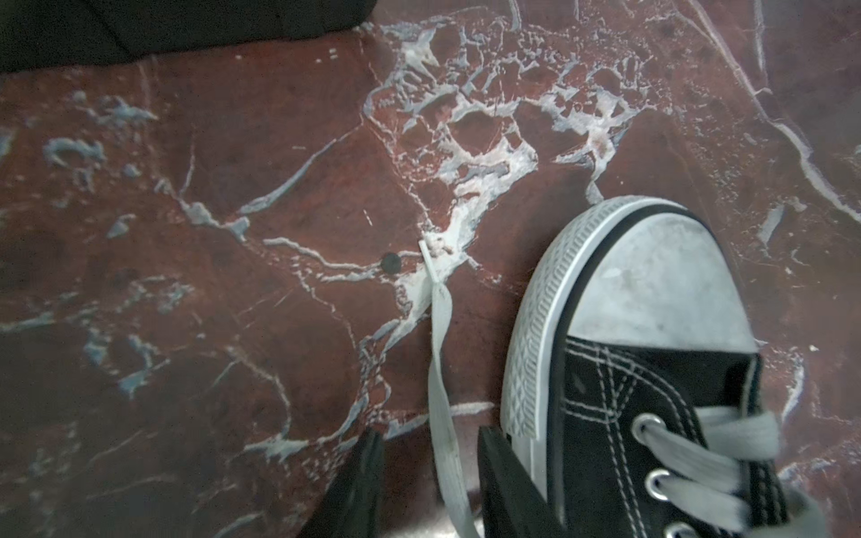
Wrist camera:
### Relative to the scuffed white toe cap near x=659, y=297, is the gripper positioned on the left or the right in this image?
left

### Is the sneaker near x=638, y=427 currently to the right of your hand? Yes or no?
yes

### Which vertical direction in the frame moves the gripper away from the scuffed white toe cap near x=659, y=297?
down

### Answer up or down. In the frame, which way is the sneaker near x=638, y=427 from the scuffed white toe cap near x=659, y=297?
down

